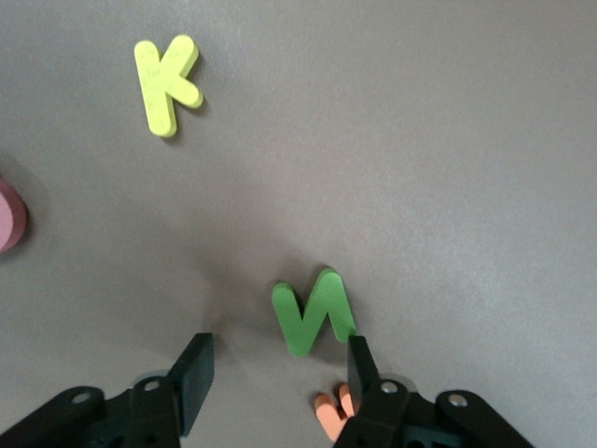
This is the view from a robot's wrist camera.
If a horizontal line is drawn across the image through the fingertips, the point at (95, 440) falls below it.
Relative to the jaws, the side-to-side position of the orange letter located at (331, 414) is 2 cm right.
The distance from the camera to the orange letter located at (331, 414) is 16 cm.
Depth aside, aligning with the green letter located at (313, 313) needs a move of 2 cm right and 3 cm up.
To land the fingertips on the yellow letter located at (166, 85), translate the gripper 4 cm left, 12 cm up and 2 cm back.
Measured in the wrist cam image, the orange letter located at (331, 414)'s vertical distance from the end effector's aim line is 2 cm down.
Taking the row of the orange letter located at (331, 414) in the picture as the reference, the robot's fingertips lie above it.
